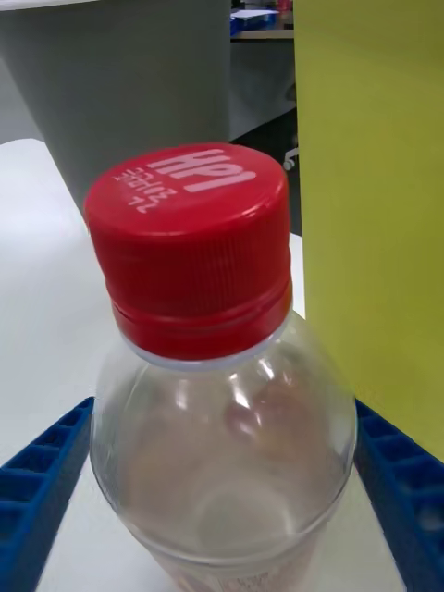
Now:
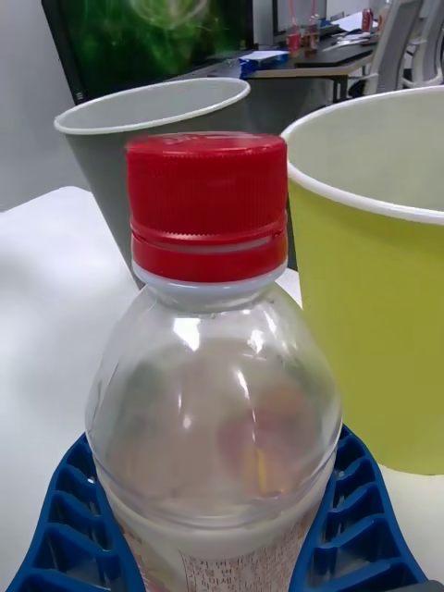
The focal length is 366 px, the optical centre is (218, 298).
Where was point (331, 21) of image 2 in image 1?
out of view
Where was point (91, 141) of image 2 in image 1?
[16, 24]
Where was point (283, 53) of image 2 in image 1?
[271, 12]
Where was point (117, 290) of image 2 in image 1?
[71, 249]
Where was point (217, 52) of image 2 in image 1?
hidden
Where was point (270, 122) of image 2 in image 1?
[255, 93]
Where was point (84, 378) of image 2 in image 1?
[21, 352]
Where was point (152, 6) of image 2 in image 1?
out of view
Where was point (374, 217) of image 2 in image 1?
out of view
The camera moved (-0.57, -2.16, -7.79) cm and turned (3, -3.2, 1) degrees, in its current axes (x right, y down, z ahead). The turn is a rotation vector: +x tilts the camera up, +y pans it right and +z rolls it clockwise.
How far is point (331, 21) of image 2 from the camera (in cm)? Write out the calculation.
Match in image 1: out of view, so can't triangulate
Estimated depth: about 232.2 cm
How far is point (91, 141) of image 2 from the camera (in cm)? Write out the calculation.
Match in image 1: (16, 24)
Lens distortion: too large to triangulate
Estimated depth: about 33.1 cm
